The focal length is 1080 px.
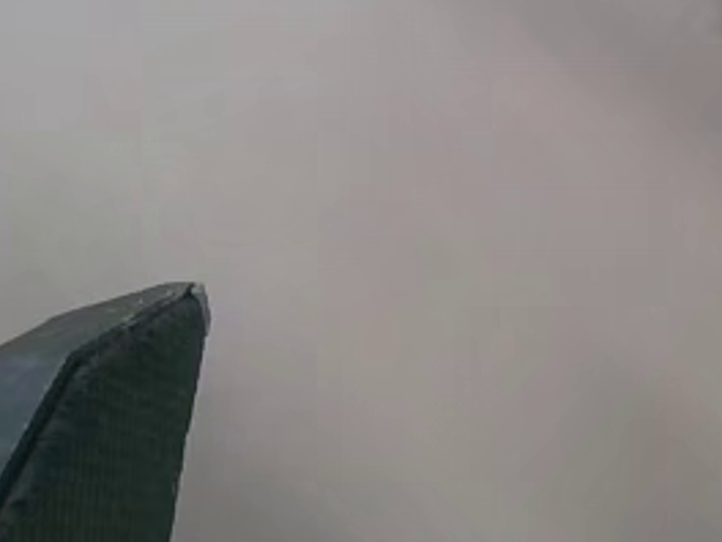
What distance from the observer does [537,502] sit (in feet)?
0.45

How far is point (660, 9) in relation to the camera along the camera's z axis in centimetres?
20.1

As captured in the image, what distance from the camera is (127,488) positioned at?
3.24 inches

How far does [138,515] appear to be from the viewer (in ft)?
0.28

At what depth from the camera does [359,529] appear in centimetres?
12.8

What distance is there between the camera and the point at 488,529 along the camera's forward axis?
5.26 inches
